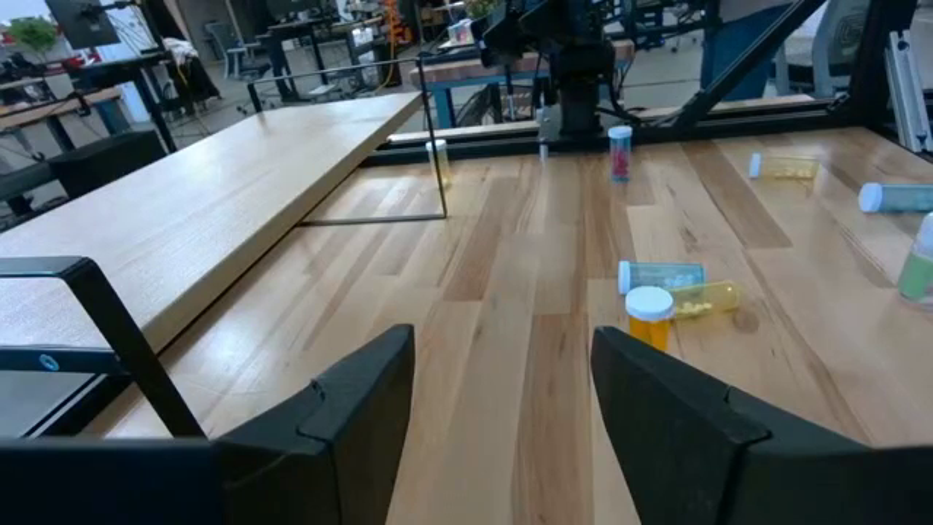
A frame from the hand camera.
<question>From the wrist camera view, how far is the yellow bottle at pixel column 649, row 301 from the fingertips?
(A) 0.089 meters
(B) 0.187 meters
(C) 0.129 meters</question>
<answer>(B)</answer>
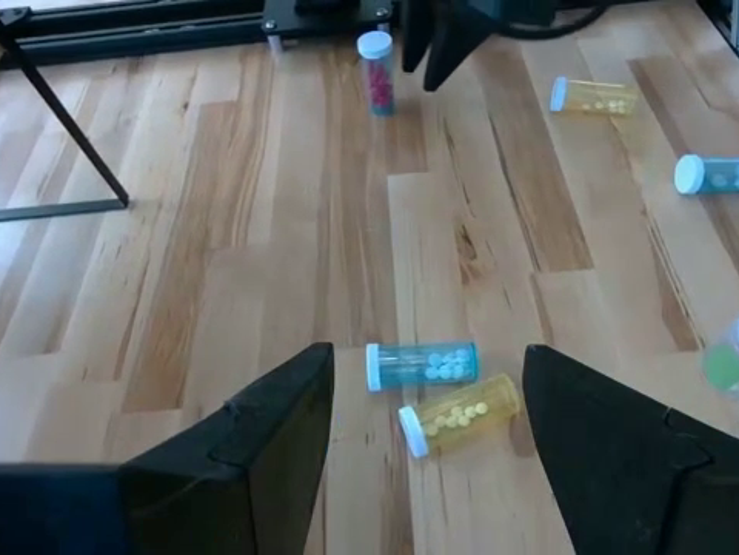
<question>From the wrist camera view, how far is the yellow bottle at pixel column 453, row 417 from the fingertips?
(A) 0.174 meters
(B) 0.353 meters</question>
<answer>(A)</answer>
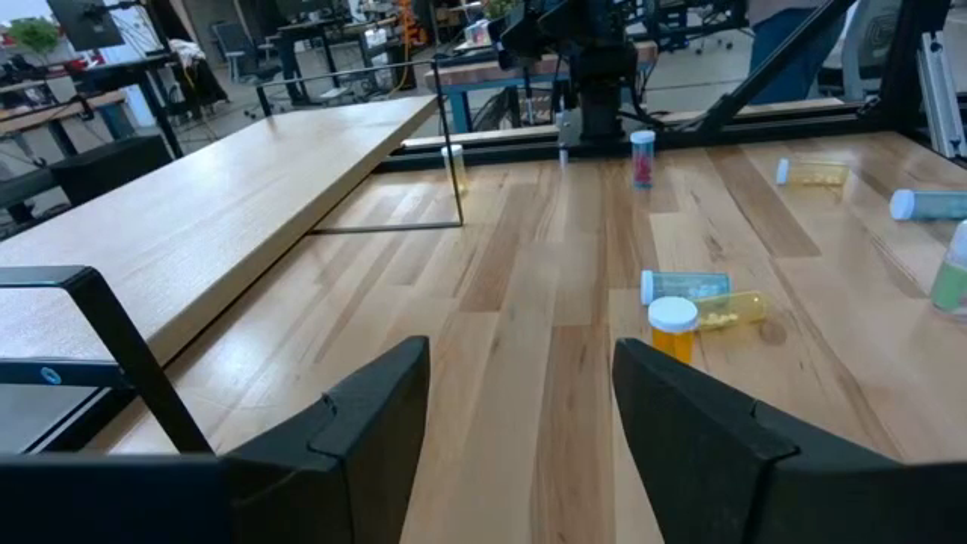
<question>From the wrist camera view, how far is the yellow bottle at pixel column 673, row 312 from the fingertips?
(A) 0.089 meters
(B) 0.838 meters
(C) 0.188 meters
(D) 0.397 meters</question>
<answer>(C)</answer>
